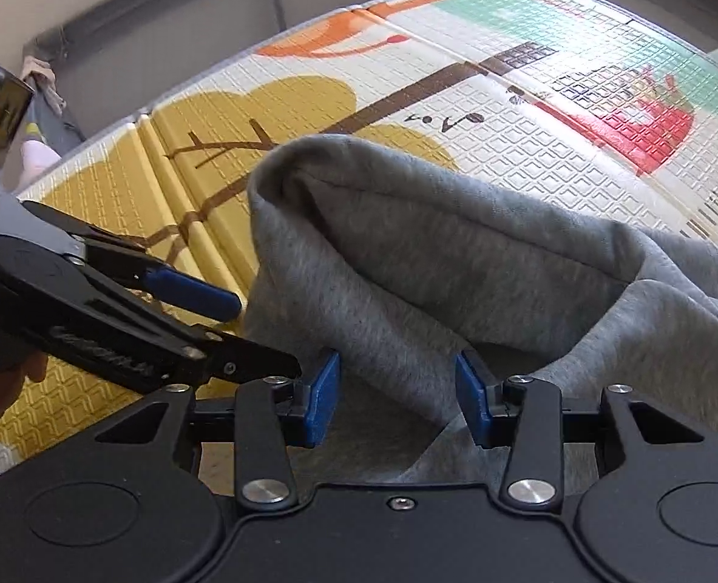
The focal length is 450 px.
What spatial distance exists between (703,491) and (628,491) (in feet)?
0.040

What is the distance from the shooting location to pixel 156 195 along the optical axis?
0.376 meters

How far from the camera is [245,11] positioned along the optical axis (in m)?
1.214

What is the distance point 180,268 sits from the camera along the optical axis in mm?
325

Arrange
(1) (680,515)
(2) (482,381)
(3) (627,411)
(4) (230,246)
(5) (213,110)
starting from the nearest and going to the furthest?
1. (1) (680,515)
2. (3) (627,411)
3. (2) (482,381)
4. (4) (230,246)
5. (5) (213,110)

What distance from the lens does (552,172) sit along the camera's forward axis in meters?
0.331

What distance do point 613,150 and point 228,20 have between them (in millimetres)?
1289

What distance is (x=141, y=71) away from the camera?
3.765 ft

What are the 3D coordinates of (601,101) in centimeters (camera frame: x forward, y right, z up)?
(37.8, 23.8, 18.8)

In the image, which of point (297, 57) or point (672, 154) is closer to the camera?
point (672, 154)

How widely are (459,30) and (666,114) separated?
259 millimetres

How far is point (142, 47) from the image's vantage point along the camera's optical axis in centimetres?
109.0

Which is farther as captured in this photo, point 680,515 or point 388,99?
point 388,99

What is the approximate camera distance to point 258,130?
15.75 inches

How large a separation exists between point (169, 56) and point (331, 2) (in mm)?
600

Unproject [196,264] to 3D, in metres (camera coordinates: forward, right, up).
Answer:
(0.328, -0.123, 0.019)

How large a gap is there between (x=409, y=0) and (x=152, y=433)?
2.022 feet

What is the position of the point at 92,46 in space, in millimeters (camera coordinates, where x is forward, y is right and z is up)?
(984, -773, 662)

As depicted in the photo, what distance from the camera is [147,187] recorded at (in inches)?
15.11

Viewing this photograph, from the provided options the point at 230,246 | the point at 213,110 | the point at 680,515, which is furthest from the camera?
the point at 213,110

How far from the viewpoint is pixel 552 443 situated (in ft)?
0.227

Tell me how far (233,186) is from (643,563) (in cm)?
37.2

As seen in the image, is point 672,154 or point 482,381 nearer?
point 482,381
